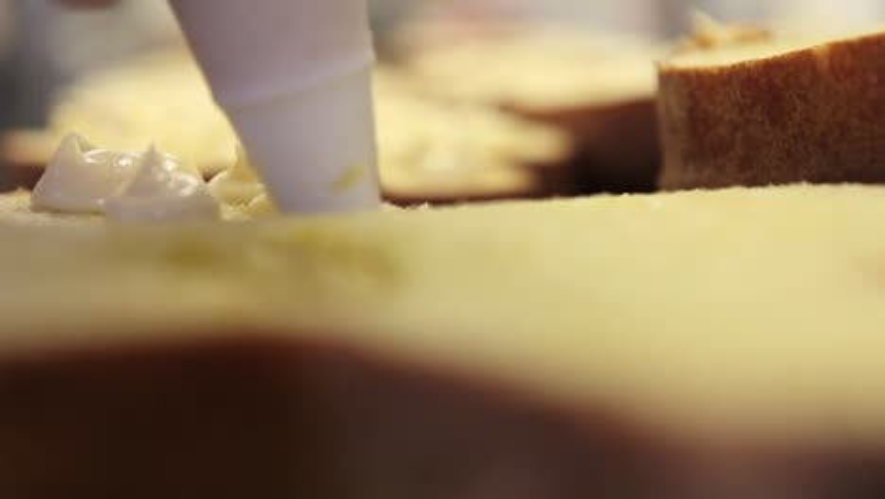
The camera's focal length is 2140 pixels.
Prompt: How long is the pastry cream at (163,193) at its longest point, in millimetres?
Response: around 20 mm

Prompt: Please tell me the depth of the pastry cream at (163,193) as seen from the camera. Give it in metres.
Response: 0.416 m from the camera.

